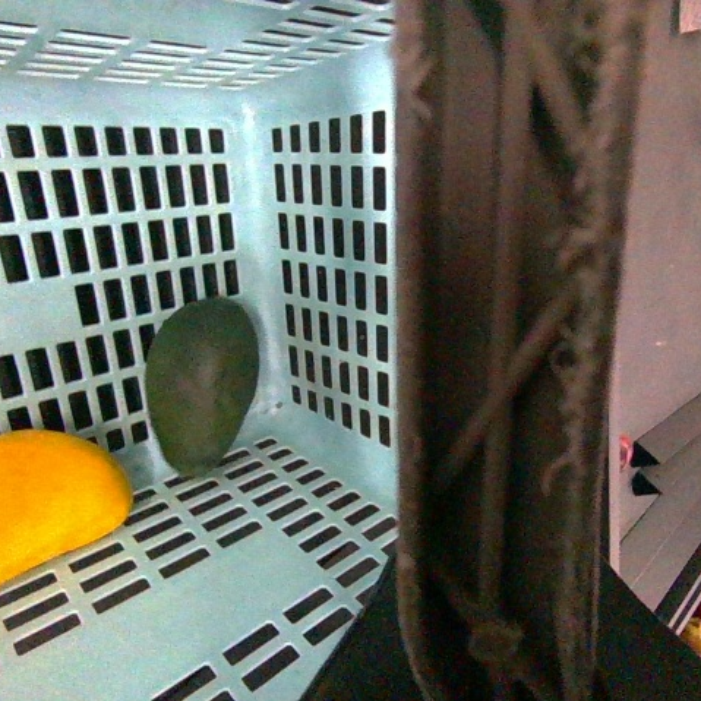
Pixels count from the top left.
### Measure the width of the avocado at <202, 384> from the image. In cm, please. Roughly is fine. Just the number.
6

### What distance separates the avocado at <202, 384> from the camera, in cm? Roughly is fine. Just the number.
31

### The mango at <16, 505> is how far from the camera, in cm? Roughly is fine. Just the number.
25

### Give me the longest visible dimension of the avocado at <202, 384>. In cm, please. Roughly is fine. Just the number.
10

### What distance separates the avocado at <202, 384> from the mango at <16, 505>, in cm? Roughly is fine. Just the number.
10

